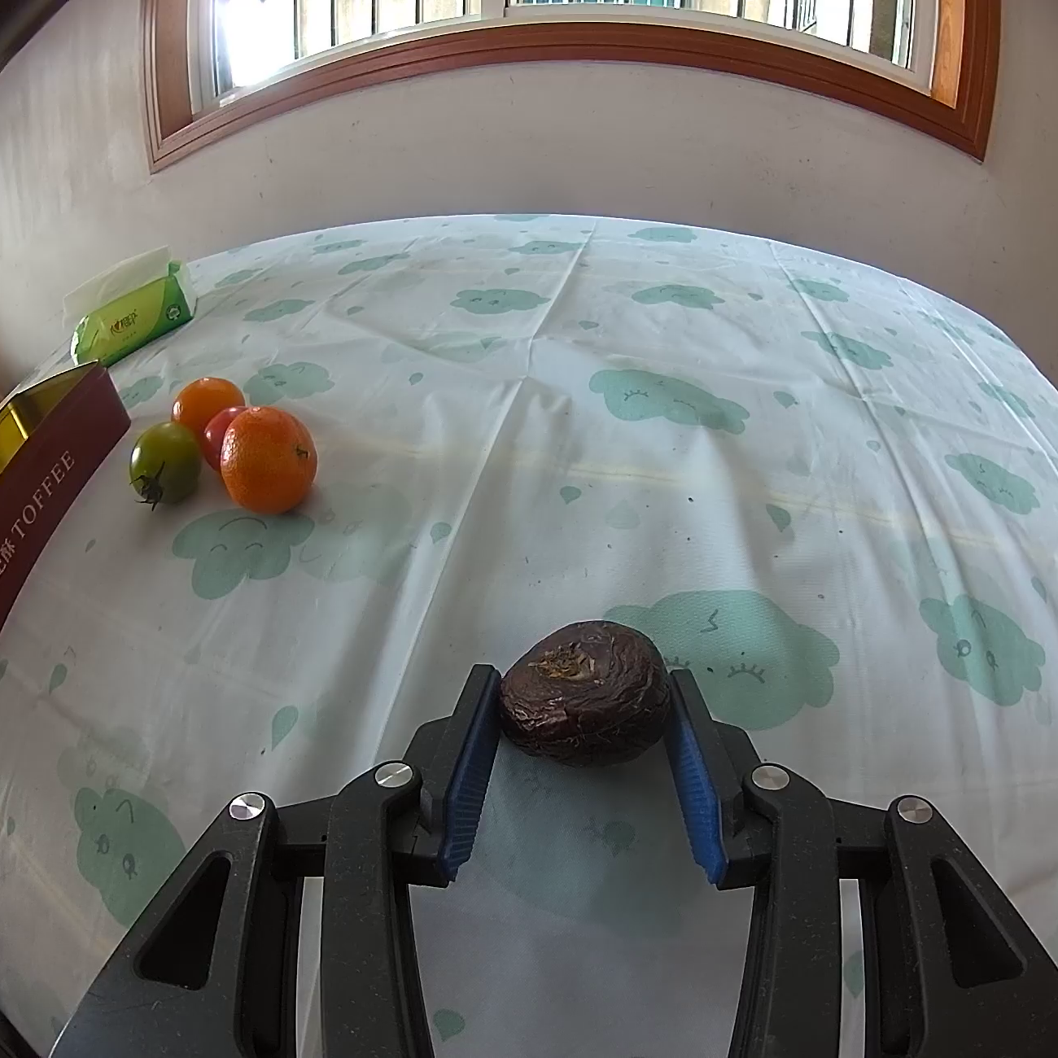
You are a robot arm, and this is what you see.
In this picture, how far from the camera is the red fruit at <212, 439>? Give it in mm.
164 millimeters.
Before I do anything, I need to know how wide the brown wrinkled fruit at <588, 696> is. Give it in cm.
3.6 centimeters.
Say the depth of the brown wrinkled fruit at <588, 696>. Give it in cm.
9.8 centimeters.
